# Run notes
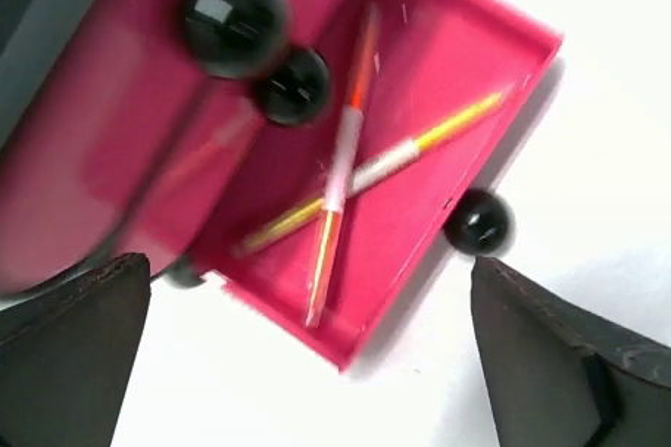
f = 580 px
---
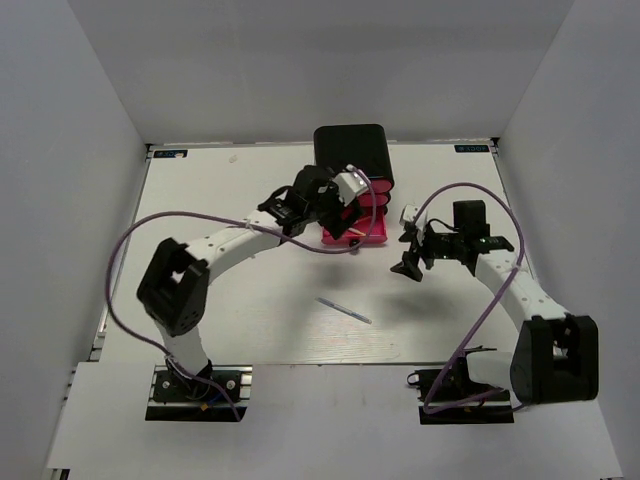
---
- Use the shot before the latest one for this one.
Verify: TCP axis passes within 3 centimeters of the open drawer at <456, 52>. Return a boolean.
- false
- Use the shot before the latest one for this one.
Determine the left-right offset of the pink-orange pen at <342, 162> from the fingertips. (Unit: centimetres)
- right: 1.1 centimeters
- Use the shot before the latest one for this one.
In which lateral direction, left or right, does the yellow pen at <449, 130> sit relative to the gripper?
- right
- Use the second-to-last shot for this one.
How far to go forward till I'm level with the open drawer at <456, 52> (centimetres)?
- roughly 15.2 centimeters
